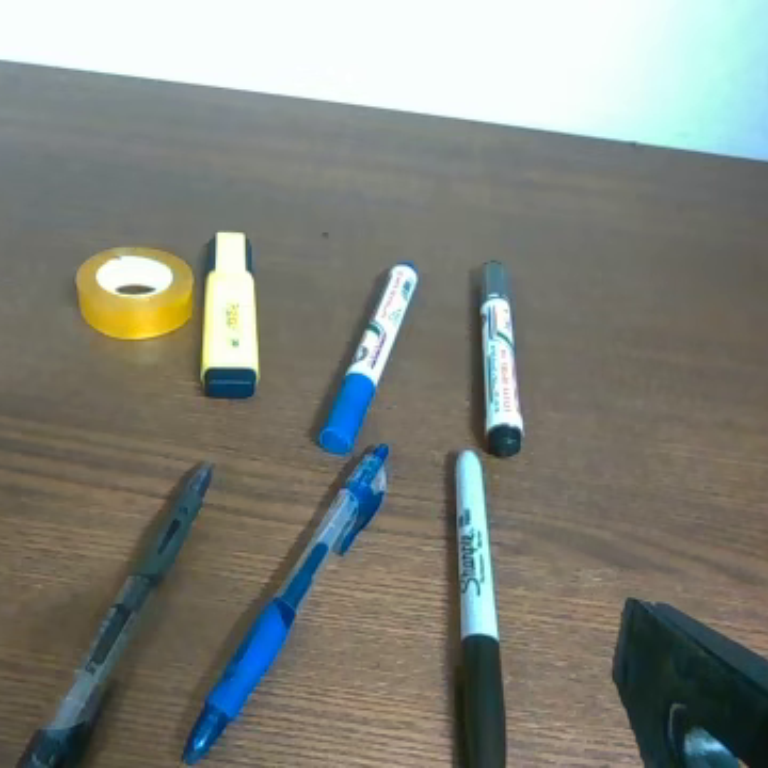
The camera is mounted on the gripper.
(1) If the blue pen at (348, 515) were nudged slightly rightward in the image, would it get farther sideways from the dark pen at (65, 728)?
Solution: yes
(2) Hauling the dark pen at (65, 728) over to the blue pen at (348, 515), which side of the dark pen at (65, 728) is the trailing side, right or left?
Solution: left
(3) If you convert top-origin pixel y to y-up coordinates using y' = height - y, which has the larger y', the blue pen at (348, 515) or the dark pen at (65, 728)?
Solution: the blue pen
